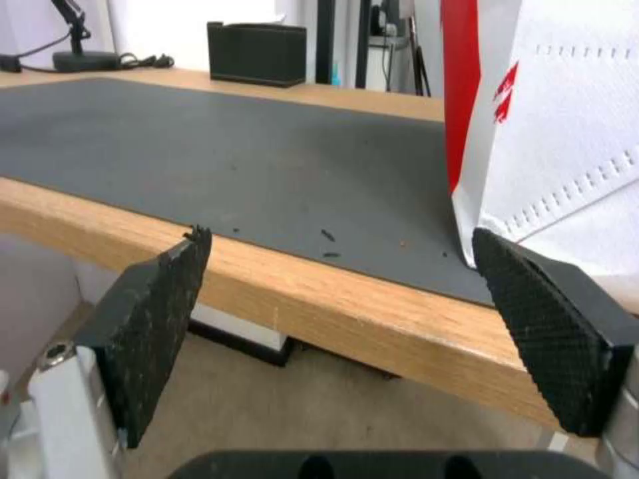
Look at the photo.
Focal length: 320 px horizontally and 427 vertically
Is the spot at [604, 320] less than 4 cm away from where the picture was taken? No
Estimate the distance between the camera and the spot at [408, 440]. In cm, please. It's roughly 101.6 cm from the lens.
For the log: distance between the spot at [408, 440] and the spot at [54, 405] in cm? My estimate is 110.1 cm.
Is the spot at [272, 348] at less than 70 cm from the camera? No
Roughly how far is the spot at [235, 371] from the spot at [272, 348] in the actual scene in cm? Close to 14.9 cm.
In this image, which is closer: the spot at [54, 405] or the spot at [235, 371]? Should be the spot at [54, 405].
